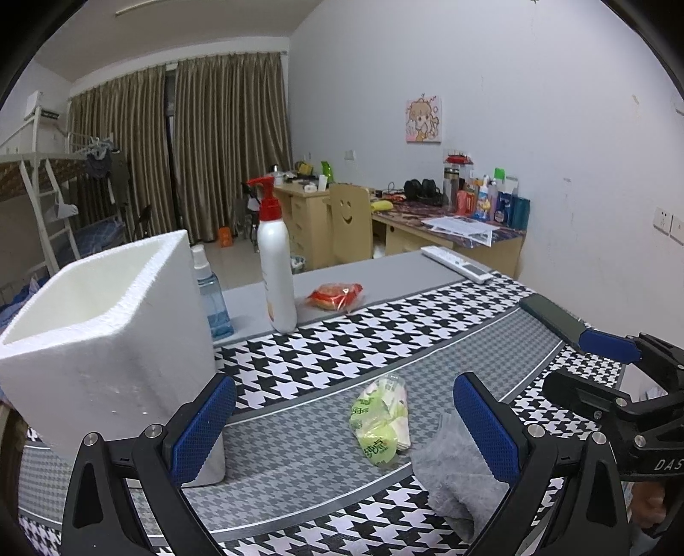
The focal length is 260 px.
> Please report the distance between the lens and the crumpled grey cloth at (460, 475).
In this image, the depth of the crumpled grey cloth at (460, 475) is roughly 15.8 cm.
> Give the depth of the green tissue pack at (378, 421) relative to the camera.
The green tissue pack at (378, 421) is at a depth of 19.5 cm.
> Guess how far the houndstooth tablecloth at (385, 338) is from the lens.
The houndstooth tablecloth at (385, 338) appears at a camera distance of 33.8 cm.
> For this image, determine the depth of the spot at (544, 402).
The distance between the camera and the spot at (544, 402) comes out to 21.9 cm.
